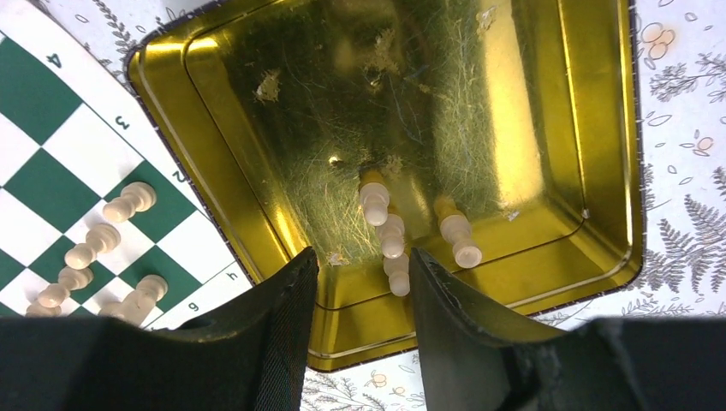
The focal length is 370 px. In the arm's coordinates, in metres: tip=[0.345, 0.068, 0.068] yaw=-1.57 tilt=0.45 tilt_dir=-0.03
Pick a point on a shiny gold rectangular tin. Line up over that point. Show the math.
Shiny gold rectangular tin: pixel (465, 94)
Going straight down, the gripper lands at: (364, 219)
Offset right in the image ≈ 0.050 m
Offset up in the image ≈ 0.055 m
Image right, in the arm's axes = (cos(yaw), sin(yaw)) = (cos(-1.57), sin(-1.57)) = (0.001, -1.000)
Image up, in the arm's axes = (-sin(yaw), cos(yaw)) = (1.000, 0.001)
Move = offset right × image right + offset up × image up = 0.050 × (0.001, -1.000) + 0.055 × (1.000, 0.001) = (0.055, -0.050) m
Goal = tip + move = (0.345, 0.068) + (0.055, -0.050) = (0.400, 0.018) m
Distance to move = √(0.055² + (-0.050)²) = 0.074 m
Lined up before the move (within 0.02 m)? 0.074 ≥ 0.02, so no
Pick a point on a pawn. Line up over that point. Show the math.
Pawn: pixel (137, 199)
Going straight down, the gripper lands at: (364, 219)
Offset right in the image ≈ -0.119 m
Offset up in the image ≈ 0.005 m
Image right, in the arm's axes = (cos(yaw), sin(yaw)) = (cos(-1.57), sin(-1.57)) = (0.001, -1.000)
Image up, in the arm's axes = (-sin(yaw), cos(yaw)) = (1.000, 0.001)
Move = offset right × image right + offset up × image up = -0.119 × (0.001, -1.000) + 0.005 × (1.000, 0.001) = (0.005, 0.119) m
Goal = tip + move = (0.345, 0.068) + (0.005, 0.119) = (0.350, 0.187) m
Distance to move = √(0.005² + 0.119²) = 0.119 m
Lined up before the move (within 0.02 m)? 0.119 ≥ 0.02, so no
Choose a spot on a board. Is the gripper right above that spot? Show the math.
Board: pixel (81, 145)
Going straight down, the gripper lands at: (364, 219)
Offset right in the image ≈ -0.146 m
Offset up in the image ≈ 0.031 m
Image right, in the arm's axes = (cos(yaw), sin(yaw)) = (cos(-1.57), sin(-1.57)) = (0.001, -1.000)
Image up, in the arm's axes = (-sin(yaw), cos(yaw)) = (1.000, 0.001)
Move = offset right × image right + offset up × image up = -0.146 × (0.001, -1.000) + 0.031 × (1.000, 0.001) = (0.031, 0.146) m
Goal = tip + move = (0.345, 0.068) + (0.031, 0.146) = (0.376, 0.214) m
Distance to move = √(0.031² + 0.146²) = 0.149 m
Lined up (within 0.02 m)? 0.149 ≥ 0.02, so no
